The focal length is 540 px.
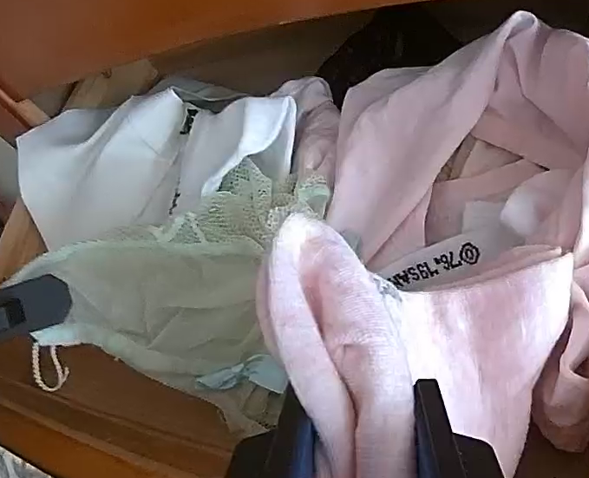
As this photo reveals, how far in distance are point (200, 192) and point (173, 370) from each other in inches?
3.25

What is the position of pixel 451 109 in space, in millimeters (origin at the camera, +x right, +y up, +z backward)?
(62, 52, -201)

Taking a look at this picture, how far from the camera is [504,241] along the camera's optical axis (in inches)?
7.25

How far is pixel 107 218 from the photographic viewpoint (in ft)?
0.965

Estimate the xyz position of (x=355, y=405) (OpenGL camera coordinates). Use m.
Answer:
(0.012, -0.034, -0.104)

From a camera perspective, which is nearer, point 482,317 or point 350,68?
point 482,317

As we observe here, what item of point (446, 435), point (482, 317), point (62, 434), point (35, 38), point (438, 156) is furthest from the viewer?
point (35, 38)

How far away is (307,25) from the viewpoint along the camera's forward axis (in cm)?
35.8

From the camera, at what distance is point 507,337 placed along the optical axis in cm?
12.8

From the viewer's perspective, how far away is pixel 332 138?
24.7 cm

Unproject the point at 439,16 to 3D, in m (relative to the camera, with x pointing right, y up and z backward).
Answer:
(0.081, 0.130, -0.282)

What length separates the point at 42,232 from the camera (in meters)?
0.335

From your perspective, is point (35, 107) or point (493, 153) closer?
point (493, 153)

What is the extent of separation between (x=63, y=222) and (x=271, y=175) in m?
0.167

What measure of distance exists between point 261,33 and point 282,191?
0.205m

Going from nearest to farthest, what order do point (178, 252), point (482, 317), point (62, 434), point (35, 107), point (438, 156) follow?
point (482, 317), point (62, 434), point (438, 156), point (178, 252), point (35, 107)

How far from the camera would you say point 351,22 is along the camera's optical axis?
334 mm

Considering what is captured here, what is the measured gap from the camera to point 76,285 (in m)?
0.206

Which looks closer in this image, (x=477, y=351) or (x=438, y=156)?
(x=477, y=351)

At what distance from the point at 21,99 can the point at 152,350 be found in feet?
0.735

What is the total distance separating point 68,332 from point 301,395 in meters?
0.132

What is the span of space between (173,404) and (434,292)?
0.627 feet

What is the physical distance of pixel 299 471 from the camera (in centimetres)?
8.6
